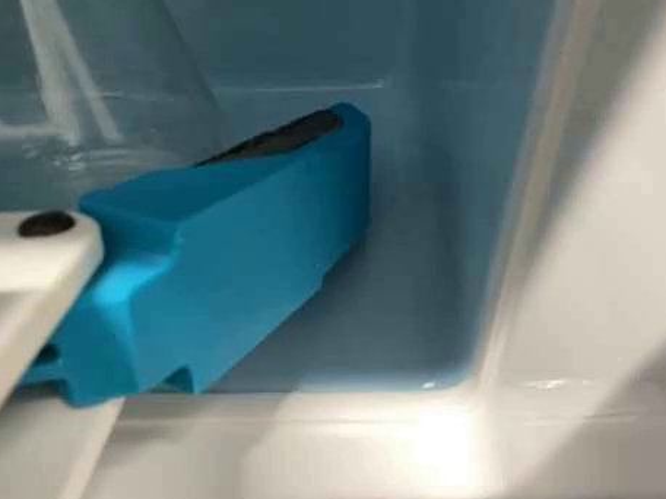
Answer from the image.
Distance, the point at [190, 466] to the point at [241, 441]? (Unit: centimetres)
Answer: 1.1
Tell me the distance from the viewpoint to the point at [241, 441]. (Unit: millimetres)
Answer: 135
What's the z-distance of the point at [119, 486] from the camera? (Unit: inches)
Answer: 5.1
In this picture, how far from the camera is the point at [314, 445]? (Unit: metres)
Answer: 0.134
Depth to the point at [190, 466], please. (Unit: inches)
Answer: 5.2
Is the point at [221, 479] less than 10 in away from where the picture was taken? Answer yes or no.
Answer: Yes.
